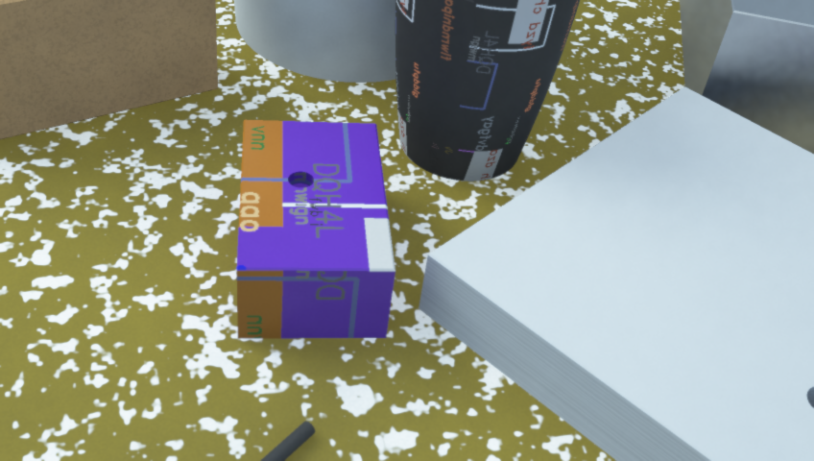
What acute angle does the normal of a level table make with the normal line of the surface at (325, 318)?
90°.
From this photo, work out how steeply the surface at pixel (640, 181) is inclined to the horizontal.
0°.
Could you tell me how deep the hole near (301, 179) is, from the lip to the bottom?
0.4 centimeters.
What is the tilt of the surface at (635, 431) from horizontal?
90°.
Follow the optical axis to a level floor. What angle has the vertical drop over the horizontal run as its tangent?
41°.
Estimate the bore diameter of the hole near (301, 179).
0.7 centimeters.
